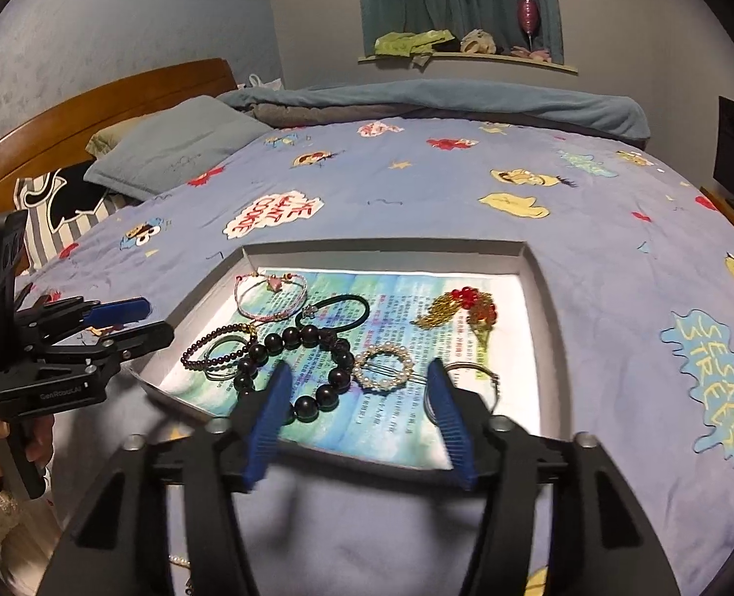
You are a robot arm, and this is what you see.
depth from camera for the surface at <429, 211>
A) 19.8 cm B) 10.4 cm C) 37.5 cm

C

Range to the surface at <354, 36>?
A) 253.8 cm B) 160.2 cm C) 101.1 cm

B

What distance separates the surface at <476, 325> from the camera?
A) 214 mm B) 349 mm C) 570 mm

A

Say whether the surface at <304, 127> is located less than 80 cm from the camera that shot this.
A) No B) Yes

A

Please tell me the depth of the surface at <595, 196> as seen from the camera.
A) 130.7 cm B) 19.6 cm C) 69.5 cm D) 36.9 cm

D

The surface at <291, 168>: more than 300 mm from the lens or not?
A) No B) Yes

B

